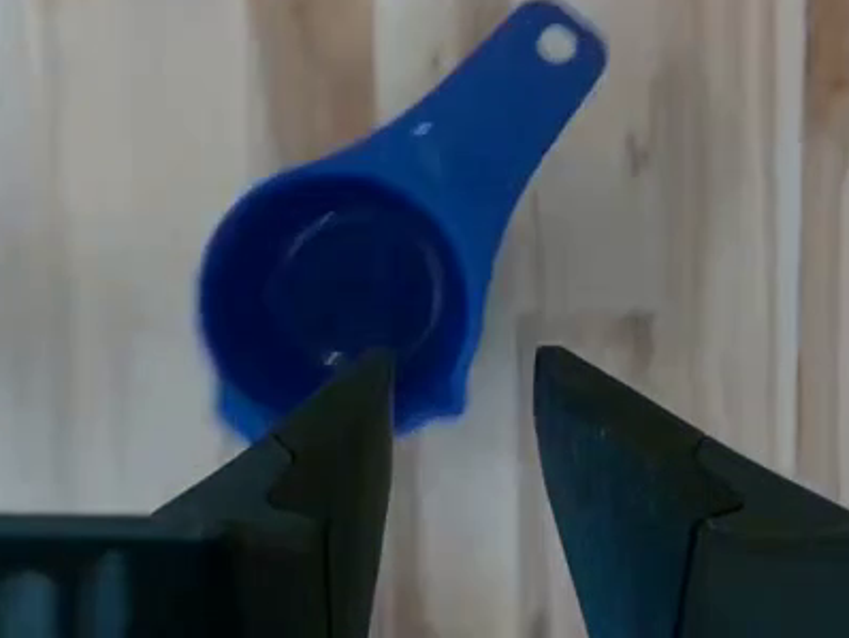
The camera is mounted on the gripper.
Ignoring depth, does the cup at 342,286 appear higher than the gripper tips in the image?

Yes

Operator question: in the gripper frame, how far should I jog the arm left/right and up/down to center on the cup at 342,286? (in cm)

3.2 centimeters left, 2.9 centimeters down

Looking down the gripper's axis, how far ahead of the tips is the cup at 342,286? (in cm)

Approx. 11.1 centimeters

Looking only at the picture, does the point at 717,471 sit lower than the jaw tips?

Yes

